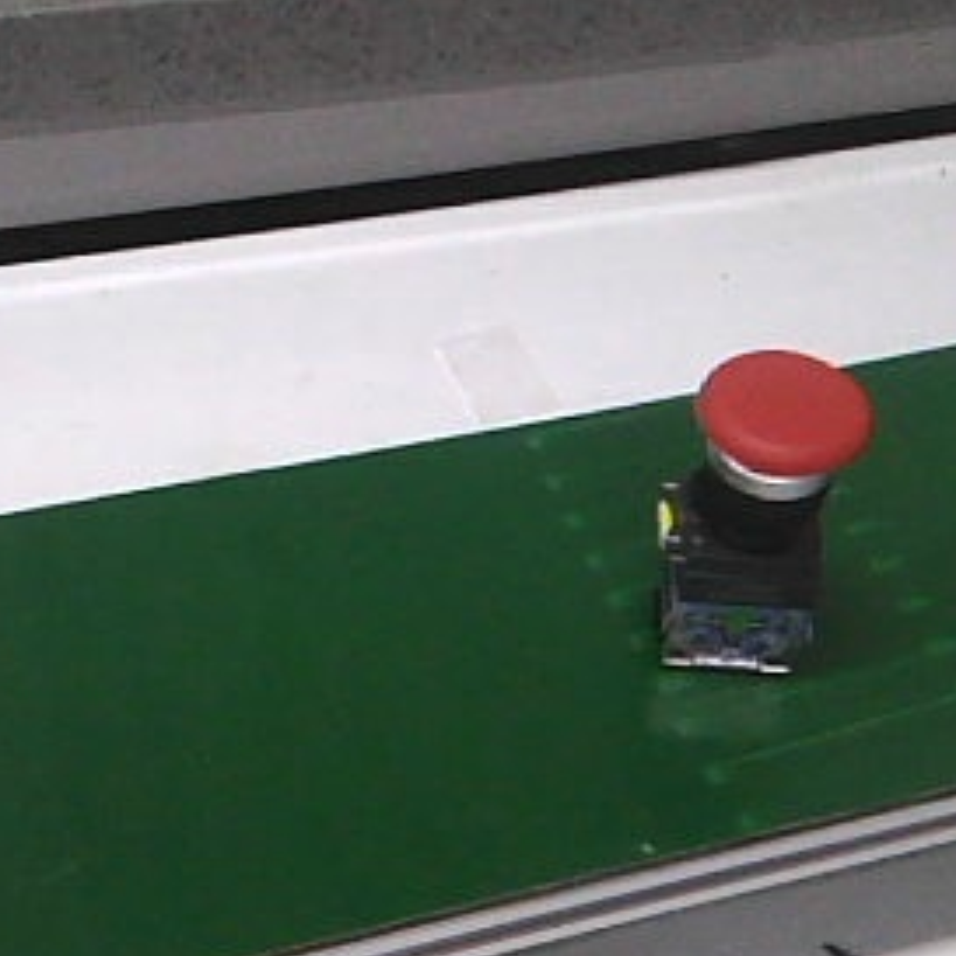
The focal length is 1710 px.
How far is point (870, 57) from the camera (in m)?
0.666
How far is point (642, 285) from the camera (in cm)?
63.3
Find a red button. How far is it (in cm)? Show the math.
Pixel: (782, 414)
Endpoints: (698, 413), (873, 413)
Size in pixels = 873 - 698 = 175 px
Physical size ≈ 3.9 cm
Depth = focal length × physical size / size in pixels = 1710 × 3.9 / 175 = 38.1 cm
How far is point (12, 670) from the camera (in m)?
0.411
